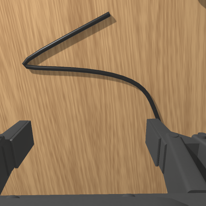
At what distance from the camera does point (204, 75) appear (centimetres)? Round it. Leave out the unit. 23
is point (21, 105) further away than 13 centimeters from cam Yes.
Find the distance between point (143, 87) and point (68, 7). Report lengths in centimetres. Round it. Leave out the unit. 13
